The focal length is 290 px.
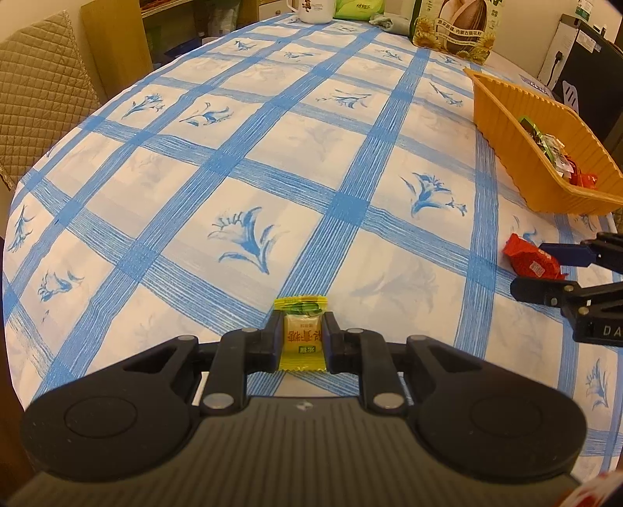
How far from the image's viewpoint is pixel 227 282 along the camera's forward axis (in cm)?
18.8

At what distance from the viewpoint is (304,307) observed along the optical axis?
161 mm

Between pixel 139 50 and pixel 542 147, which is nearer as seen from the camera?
pixel 542 147

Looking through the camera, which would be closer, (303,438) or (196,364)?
(303,438)

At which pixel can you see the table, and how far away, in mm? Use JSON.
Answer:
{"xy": [249, 164], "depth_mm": 248}

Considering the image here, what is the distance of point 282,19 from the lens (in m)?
0.54

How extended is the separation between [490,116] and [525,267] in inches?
7.57

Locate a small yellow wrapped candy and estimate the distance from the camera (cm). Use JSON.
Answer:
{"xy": [300, 338], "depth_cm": 14.7}

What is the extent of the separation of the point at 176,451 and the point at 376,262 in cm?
17.9

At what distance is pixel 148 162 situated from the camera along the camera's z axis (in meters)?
0.25

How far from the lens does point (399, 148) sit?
27.1 centimetres

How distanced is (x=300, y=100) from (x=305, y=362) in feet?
0.93

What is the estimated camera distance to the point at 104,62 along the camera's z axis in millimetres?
743

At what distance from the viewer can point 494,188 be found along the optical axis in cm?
25.3

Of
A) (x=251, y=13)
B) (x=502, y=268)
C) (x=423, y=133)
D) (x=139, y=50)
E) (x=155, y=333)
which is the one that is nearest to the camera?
(x=155, y=333)

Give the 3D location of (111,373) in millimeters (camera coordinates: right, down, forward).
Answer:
(-52, 34, 61)

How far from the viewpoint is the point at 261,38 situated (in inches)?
17.60

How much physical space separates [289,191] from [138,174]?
5.88 inches

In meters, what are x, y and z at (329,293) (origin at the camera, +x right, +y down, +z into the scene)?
(0.017, 0.031, 0.188)
